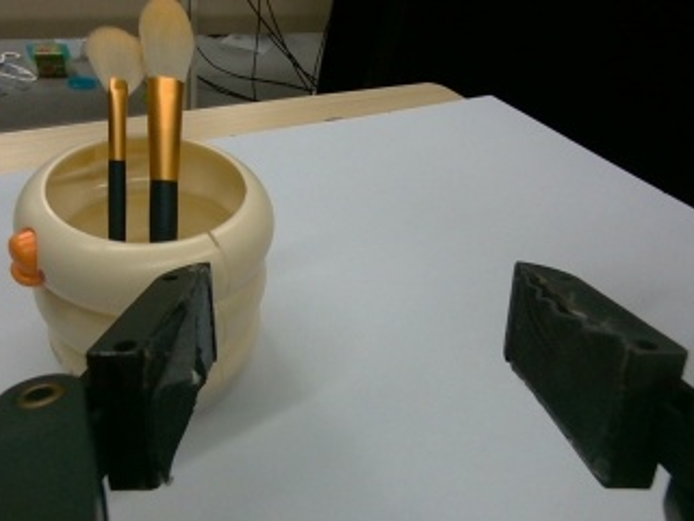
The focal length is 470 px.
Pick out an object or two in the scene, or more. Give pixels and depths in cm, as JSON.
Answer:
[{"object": "orange knob", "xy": [24, 257], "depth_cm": 16.2}]

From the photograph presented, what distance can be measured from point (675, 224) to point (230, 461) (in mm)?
480

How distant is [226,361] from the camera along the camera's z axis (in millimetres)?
225

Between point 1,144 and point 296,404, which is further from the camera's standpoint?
point 1,144

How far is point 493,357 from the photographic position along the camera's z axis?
299 millimetres

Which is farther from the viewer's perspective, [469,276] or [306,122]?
[306,122]

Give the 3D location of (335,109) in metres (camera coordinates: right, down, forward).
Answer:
(-0.015, -0.181, 0.566)

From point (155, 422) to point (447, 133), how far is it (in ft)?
1.69

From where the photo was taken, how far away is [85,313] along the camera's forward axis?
0.18m

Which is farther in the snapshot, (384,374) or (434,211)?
(434,211)

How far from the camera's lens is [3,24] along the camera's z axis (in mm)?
1240

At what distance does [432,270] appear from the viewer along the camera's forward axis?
35.0 cm

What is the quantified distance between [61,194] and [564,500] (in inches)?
10.96

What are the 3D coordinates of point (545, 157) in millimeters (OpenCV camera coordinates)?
(223, -116, 540)

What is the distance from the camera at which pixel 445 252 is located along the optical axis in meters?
0.37

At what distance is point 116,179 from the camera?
206mm

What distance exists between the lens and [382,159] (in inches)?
18.06

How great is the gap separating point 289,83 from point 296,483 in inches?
81.84
